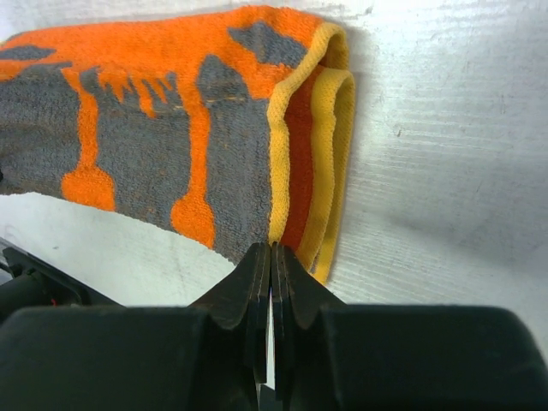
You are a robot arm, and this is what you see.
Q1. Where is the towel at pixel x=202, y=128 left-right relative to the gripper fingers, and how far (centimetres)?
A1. Laterally, the towel at pixel x=202, y=128 lies away from the gripper tips by 3.4 cm to the left.

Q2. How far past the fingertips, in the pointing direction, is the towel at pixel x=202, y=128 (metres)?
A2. The fingertips would come level with the towel at pixel x=202, y=128 after a forward move of 0.066 m.

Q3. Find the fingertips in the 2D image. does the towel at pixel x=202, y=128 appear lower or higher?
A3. The towel at pixel x=202, y=128 is higher in the 2D image.

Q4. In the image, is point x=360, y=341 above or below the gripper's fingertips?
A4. In the image, point x=360, y=341 is below the gripper's fingertips.

